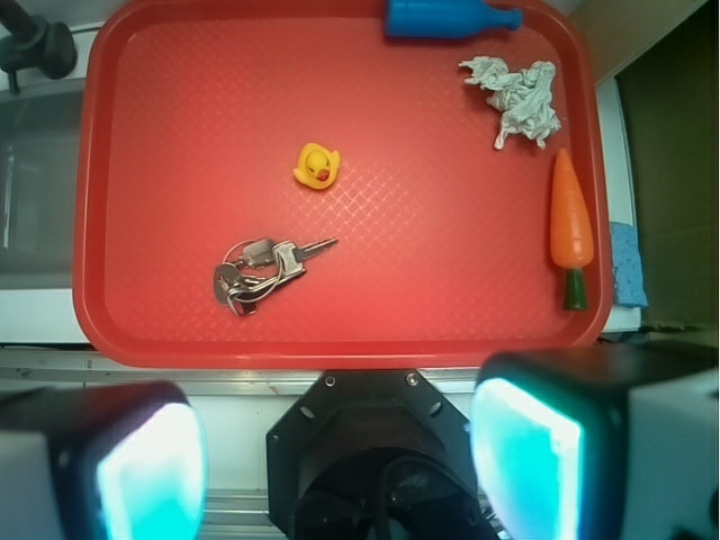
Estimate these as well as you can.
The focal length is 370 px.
Prompt: Distance, pixel (590, 231) to pixel (458, 294) in mm? Roughly is fine. Tell me briefly.
Response: ~112 mm

Prompt: Estimate how far pixel (240, 448) lies from the white paper at (514, 97) in the physical scene. Answer in mm. Roughly is fine. Tell me briefly.
Response: It's about 344 mm.

Prompt: Compute the depth of pixel (317, 345) in camera coordinates. Answer in mm. Roughly is fine. Tell me briefly.
Response: Roughly 278 mm from the viewpoint.

Prompt: I need the actual distance from pixel (106, 308) to pixel (317, 345), not the on-screen one. Answer in mm. Roughly is fine. Tell me briefly.
Response: Roughly 166 mm in a straight line.

Prompt: What's the camera's distance to pixel (590, 231) in mm? Roughly is fine. Tell me briefly.
Response: Its depth is about 276 mm.

Prompt: distance camera pixel (431, 207)
Answer in mm. Roughly is fine. Tell me briefly.
Response: Its depth is about 289 mm.

Prompt: The white paper at (514, 97): less than 120 mm from camera? Return a boolean.
Response: False

